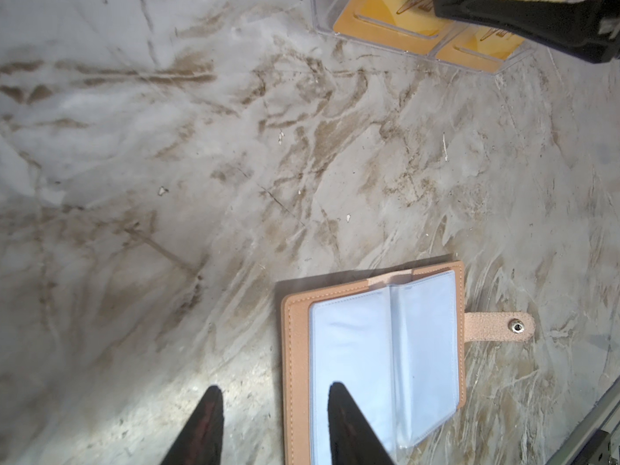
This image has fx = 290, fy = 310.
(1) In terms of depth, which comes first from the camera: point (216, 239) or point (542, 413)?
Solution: point (216, 239)
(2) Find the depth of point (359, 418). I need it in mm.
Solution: ~80 mm
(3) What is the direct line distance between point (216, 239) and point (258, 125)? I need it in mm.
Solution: ~56 mm
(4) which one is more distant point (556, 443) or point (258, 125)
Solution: point (556, 443)
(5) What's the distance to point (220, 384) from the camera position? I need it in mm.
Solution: ~128 mm
